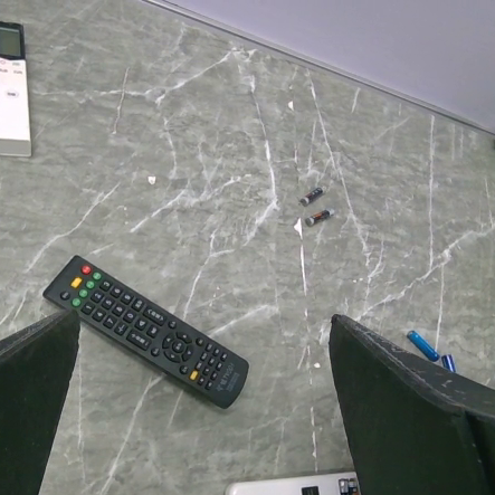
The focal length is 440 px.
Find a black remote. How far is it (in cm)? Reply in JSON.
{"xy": [108, 306], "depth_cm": 37.3}
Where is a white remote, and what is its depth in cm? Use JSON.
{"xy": [10, 56], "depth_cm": 43.3}
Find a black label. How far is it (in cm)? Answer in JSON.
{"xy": [310, 494], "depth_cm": 37.0}
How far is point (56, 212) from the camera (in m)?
0.410
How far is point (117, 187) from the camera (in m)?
0.446
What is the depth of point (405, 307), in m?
0.524
